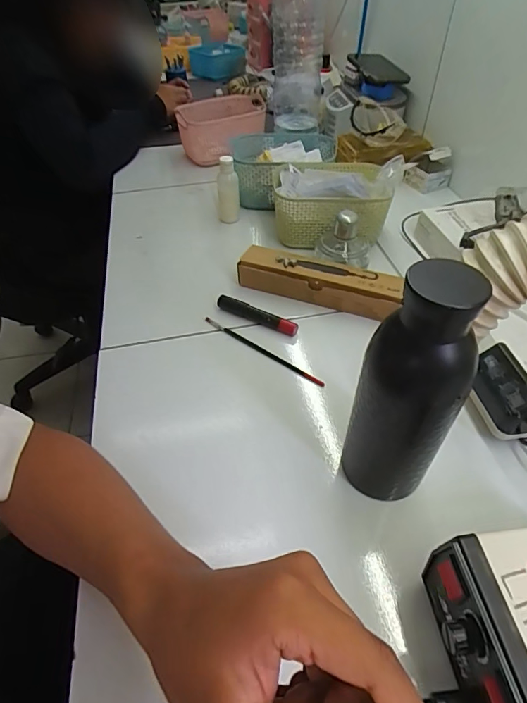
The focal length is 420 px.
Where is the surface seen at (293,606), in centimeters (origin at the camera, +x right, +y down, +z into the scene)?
(1.2, 10.4, 17.2)

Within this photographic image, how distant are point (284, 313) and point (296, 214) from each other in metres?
0.147

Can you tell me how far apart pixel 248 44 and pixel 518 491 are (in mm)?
1422

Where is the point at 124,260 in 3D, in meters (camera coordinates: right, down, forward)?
(-0.210, -0.137, 0.635)

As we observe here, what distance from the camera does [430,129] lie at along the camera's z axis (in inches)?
32.14

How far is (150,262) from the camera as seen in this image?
629 millimetres

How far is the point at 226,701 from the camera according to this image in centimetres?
16.2

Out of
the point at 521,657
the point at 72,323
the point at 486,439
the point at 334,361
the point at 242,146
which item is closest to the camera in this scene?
the point at 521,657

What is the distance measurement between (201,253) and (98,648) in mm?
493

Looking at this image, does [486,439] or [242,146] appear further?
[242,146]

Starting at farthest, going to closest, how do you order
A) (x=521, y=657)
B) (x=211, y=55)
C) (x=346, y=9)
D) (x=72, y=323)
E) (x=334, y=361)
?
(x=72, y=323) > (x=211, y=55) > (x=346, y=9) > (x=334, y=361) > (x=521, y=657)

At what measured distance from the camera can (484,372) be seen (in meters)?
0.391

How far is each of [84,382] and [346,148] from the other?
105.4 cm

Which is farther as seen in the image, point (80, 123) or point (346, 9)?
point (346, 9)

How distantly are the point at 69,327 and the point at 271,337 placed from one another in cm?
113.7

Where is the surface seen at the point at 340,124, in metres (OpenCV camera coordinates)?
(0.151, -0.445, 0.823)

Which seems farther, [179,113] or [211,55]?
[211,55]

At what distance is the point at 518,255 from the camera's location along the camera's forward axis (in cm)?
28.7

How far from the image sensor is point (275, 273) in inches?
20.66

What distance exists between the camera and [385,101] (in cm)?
79.3

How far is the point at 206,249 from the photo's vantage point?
2.083ft

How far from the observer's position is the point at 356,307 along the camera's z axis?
0.523 meters

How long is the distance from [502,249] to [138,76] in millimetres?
1128
